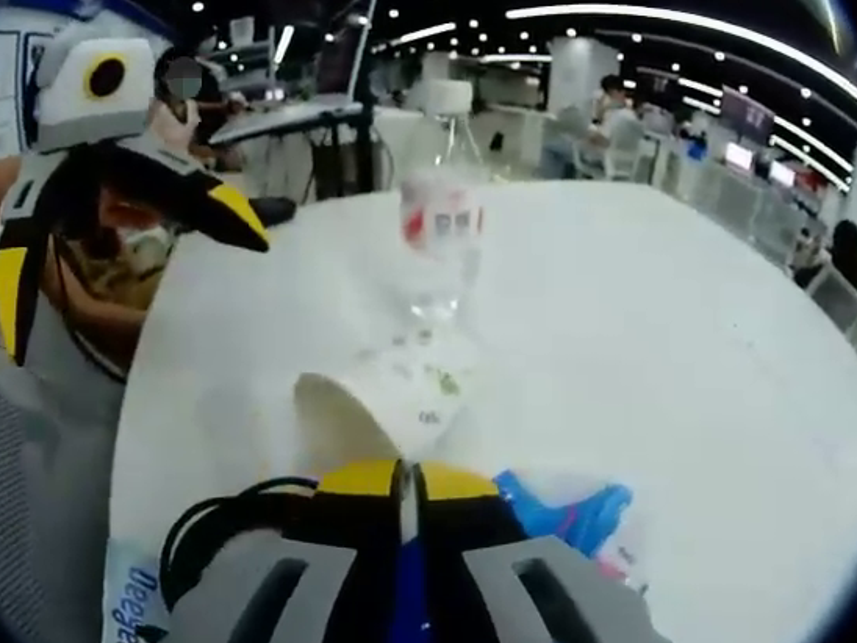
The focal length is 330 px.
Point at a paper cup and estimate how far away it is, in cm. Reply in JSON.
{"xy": [390, 404], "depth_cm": 12.9}
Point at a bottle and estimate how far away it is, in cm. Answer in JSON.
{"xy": [446, 169], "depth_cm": 19.5}
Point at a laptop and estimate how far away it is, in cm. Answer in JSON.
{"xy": [341, 57], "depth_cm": 48.9}
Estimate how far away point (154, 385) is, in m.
0.200
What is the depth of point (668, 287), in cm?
31.3
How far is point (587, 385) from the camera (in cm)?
20.7
